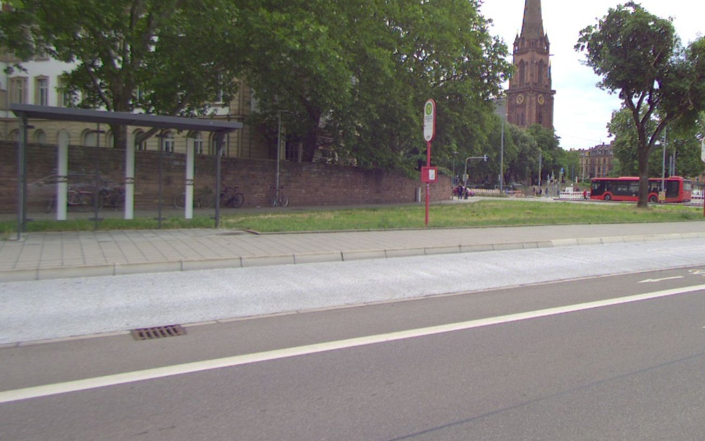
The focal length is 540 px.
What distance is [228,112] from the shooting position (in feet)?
141

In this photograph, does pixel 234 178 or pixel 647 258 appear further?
pixel 234 178

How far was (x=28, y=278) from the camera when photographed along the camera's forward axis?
8552 millimetres

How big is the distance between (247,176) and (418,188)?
18799 millimetres

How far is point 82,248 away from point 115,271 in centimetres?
174

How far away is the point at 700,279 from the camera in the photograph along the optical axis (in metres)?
9.28

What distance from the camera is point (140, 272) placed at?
920 cm

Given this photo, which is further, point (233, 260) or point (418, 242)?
point (418, 242)

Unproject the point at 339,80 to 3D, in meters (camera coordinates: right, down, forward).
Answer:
(-0.51, -5.38, 21.50)

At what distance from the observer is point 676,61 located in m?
25.5

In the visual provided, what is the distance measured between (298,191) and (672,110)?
20.4 meters

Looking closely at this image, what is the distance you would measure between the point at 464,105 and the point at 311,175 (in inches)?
499

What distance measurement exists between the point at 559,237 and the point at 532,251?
6.12 ft

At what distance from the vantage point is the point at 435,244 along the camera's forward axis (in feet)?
39.9

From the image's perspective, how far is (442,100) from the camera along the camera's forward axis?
1607 inches

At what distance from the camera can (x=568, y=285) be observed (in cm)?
881

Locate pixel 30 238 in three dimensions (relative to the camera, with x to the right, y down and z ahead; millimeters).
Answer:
(-6390, 328, 11597)

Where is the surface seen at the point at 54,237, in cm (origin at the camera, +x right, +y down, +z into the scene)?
(-607, 32, 1185)

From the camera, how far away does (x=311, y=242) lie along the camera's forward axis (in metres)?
12.0

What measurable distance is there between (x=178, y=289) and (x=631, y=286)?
23.5 ft

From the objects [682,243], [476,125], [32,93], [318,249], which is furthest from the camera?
[32,93]

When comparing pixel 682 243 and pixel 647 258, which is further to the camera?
pixel 682 243

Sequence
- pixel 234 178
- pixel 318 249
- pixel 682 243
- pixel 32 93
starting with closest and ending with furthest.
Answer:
1. pixel 318 249
2. pixel 682 243
3. pixel 234 178
4. pixel 32 93
